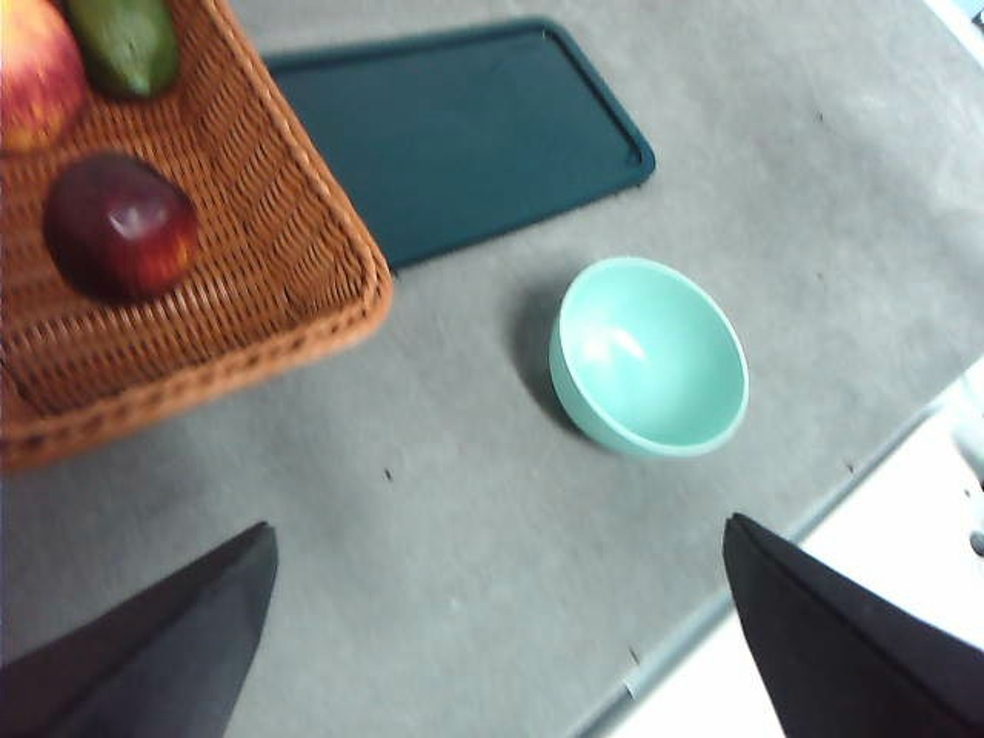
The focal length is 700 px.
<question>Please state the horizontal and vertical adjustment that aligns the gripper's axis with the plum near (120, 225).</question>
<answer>left 161 millimetres, then up 25 millimetres</answer>
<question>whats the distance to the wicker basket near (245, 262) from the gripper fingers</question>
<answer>300 millimetres</answer>
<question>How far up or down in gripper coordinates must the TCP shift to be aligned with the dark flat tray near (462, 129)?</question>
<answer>up 57 millimetres</answer>
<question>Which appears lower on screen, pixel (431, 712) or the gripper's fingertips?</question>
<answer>pixel (431, 712)</answer>
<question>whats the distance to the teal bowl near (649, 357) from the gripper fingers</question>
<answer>343 millimetres</answer>
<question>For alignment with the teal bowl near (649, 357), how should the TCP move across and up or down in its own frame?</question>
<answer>right 93 millimetres, then down 79 millimetres</answer>
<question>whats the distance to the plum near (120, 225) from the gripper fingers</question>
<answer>252 millimetres</answer>
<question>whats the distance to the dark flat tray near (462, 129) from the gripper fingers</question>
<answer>409 millimetres</answer>
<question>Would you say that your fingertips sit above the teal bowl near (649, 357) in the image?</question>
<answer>no</answer>
